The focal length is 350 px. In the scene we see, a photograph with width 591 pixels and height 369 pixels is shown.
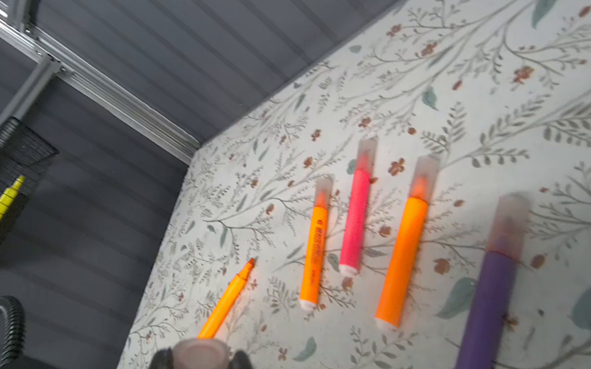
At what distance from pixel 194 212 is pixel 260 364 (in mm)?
346

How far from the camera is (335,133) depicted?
0.447m

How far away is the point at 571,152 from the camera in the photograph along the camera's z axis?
0.268 meters

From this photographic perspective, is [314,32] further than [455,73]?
Yes

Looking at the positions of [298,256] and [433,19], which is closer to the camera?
[298,256]

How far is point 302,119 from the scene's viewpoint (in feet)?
1.700

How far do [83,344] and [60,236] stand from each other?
0.635 ft

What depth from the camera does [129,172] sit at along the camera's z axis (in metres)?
0.722

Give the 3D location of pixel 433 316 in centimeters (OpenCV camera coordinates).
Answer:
(8.7, 8.3, 27.0)

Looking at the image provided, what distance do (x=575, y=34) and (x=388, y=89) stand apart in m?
0.148

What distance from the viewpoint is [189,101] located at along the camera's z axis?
2.435 ft

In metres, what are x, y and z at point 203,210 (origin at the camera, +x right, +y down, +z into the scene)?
(-0.168, 0.045, 0.611)

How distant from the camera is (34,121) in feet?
1.955

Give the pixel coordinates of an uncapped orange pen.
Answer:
[226, 300]

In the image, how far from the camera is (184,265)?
561 millimetres

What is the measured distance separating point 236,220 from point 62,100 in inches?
18.92

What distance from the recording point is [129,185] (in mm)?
714

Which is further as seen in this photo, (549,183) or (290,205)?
(290,205)
